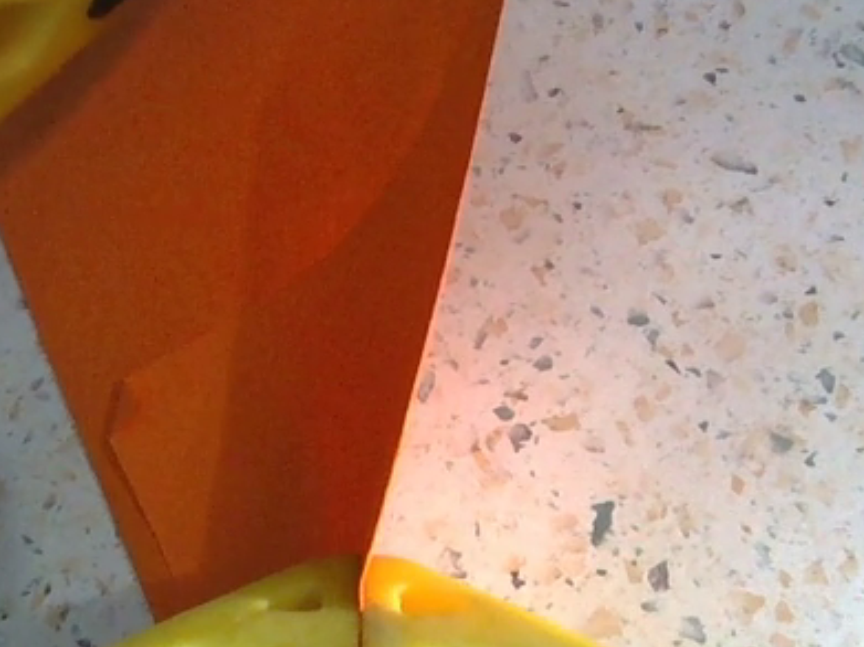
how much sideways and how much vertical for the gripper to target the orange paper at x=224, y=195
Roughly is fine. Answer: 18 millimeters to the left and 33 millimeters up
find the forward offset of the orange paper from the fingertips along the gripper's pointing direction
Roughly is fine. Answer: 38 millimeters
